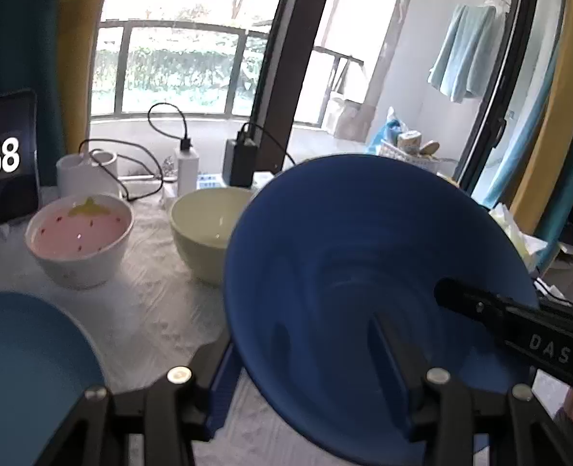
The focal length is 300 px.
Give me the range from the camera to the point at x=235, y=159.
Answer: 40.7 centimeters.
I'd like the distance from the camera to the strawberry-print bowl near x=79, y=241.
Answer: About 28.0 centimeters.
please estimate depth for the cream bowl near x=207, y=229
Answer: Maybe 33.9 centimeters.
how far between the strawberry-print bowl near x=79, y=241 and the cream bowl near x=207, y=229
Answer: 15.8 centimeters
